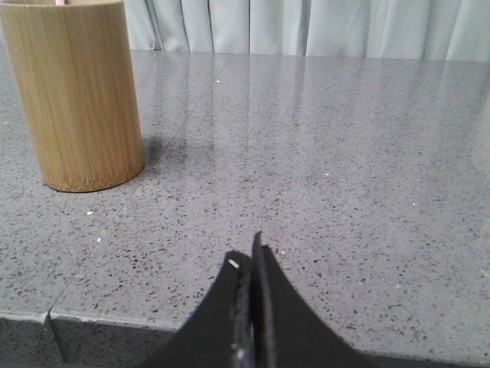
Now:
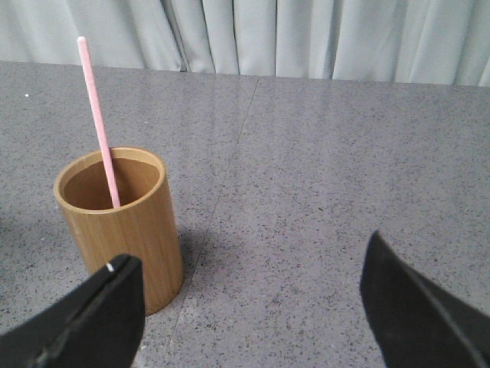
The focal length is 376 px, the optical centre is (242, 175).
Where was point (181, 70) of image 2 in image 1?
[155, 48]
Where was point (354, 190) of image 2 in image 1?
[331, 114]
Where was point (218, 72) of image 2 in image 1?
[192, 50]
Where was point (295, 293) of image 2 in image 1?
[270, 175]
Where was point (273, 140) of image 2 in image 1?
[247, 87]
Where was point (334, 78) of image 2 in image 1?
[307, 54]
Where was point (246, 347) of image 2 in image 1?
[214, 210]
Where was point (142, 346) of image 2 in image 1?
[89, 212]
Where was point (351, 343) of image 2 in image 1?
[333, 207]
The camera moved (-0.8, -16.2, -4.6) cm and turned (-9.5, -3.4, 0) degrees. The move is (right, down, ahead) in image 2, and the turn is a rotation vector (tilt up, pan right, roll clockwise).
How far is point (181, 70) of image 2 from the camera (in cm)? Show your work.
Match in image 1: (155, 48)
Lens distortion: small
With the camera's turn undone = (155, 48) rotated by (9.5, 3.4, 0) degrees = (173, -24)
Disparity in y = -24 - 70 = -94 px
Pixels from centre = -24 - 175 = -199 px
Depth = (focal length × move down - pixels from centre × move ahead) / disparity = (376 × (-16.2) - (-199) × (-4.6)) / (-94) = (-6091.2 - 915.4) / (-94) = -7006.6 / (-94) = 74.5 cm
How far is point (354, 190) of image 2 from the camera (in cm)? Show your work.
Match in image 1: (331, 114)
Lens distortion: small
With the camera's turn undone = (331, 114) rotated by (9.5, 3.4, 0) degrees = (359, 46)
Disparity in y = 46 - 190 = -144 px
Pixels from centre = 46 - 175 = -129 px
Depth = (focal length × move down - pixels from centre × move ahead) / disparity = (376 × (-16.2) - (-129) × (-4.6)) / (-144) = (-6091.2 - 593.4) / (-144) = -6684.6 / (-144) = 46.4 cm
